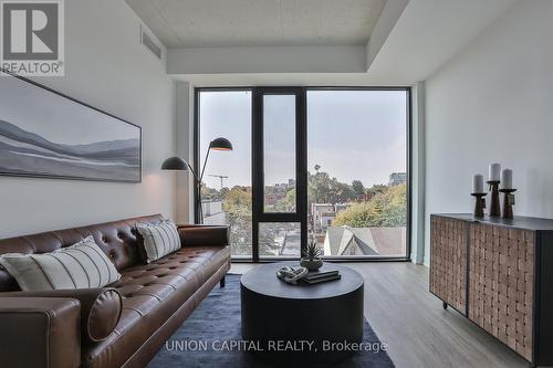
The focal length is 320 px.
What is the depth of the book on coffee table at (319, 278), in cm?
217.6
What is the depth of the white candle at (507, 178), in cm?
248.0
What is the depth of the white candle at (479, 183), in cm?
280.5
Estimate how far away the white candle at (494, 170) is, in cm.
260.5
